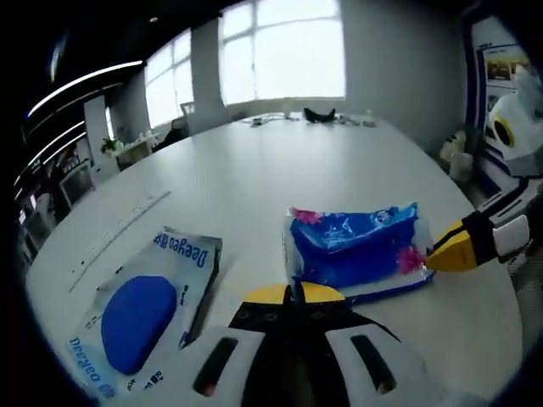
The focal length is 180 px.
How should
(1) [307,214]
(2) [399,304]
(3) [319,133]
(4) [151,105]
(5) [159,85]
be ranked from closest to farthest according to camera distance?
(2) [399,304]
(1) [307,214]
(3) [319,133]
(5) [159,85]
(4) [151,105]

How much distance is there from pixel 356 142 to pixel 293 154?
23.5 centimetres

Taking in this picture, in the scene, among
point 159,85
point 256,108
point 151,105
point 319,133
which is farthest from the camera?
point 151,105

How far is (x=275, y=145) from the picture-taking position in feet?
1.613

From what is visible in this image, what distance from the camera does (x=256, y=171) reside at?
33.8cm

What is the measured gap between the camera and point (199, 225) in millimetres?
208

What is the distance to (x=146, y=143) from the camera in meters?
2.178

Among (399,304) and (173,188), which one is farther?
(173,188)

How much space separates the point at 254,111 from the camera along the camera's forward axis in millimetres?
2213

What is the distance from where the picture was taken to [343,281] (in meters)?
0.125

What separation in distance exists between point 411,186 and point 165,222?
1.317 ft

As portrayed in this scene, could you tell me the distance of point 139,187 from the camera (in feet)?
1.119

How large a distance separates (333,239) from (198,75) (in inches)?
130.07

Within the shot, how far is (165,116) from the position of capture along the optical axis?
2.742 metres

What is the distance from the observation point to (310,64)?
1636 millimetres

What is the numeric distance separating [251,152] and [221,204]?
0.254 meters

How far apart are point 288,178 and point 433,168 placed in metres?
0.372

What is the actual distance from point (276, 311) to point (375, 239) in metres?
0.103

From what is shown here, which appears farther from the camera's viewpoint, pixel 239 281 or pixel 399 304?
pixel 239 281

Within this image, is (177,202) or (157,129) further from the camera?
(157,129)

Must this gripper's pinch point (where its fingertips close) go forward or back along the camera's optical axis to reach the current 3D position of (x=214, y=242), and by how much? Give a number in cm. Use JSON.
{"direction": "forward", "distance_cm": 2.1}

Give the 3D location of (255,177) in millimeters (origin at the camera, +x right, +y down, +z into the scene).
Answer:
(-59, -54, 315)

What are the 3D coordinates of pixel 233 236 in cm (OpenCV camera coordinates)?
(-6.0, 3.2, 18.9)

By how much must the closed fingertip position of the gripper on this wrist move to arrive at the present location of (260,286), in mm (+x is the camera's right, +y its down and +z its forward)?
(-20, 14, 13)

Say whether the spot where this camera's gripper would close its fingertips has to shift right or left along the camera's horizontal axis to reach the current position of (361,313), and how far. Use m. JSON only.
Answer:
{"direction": "right", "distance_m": 0.056}

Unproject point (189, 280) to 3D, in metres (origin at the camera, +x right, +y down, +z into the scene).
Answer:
(-0.084, 0.062, 0.128)

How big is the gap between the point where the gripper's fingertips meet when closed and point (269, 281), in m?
0.024
